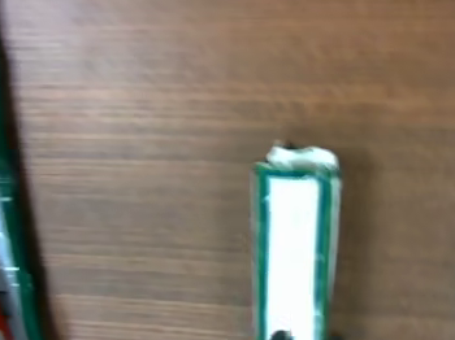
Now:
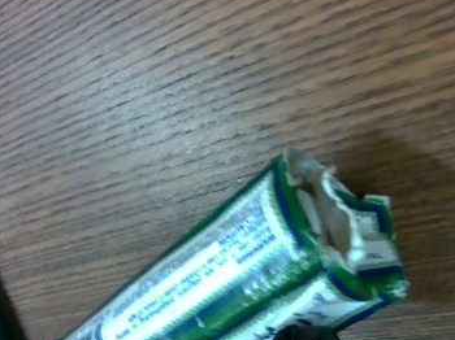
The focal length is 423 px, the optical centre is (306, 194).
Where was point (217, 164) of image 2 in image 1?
[256, 118]
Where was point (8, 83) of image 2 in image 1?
[97, 4]
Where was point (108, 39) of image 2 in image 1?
[201, 7]
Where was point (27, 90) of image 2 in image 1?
[114, 15]
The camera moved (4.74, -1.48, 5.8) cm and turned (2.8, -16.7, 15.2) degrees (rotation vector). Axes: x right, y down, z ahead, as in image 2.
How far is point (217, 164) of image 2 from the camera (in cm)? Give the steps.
Match in image 1: (256, 118)
Lens distortion: small
Corrected for the turn = (256, 118) rotated by (-2.8, 16.7, -15.2) degrees = (363, 138)
Disparity in x = 363 - 217 = 146 px
Pixels from centre = 363 - 306 = 57 px
Depth = (focal length * move right - pixels from centre * move ahead) / disparity = (423 * 4.74 - 57 * 5.8) / 146 = (2005.02 - 330.6) / 146 = 1674.42 / 146 = 11.5 cm
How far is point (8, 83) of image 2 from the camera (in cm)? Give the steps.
Match in image 1: (97, 4)
Lens distortion: small
Corrected for the turn = (97, 4) rotated by (-2.8, 16.7, -15.2) degrees = (202, 85)
Disparity in x = 202 - 8 = 194 px
Pixels from centre = 202 - 306 = -104 px
Depth = (focal length * move right - pixels from centre * move ahead) / disparity = (423 * 4.74 - (-104) * 5.8) / 194 = (2005.02 - (-603.2)) / 194 = 2608.22 / 194 = 13.4 cm
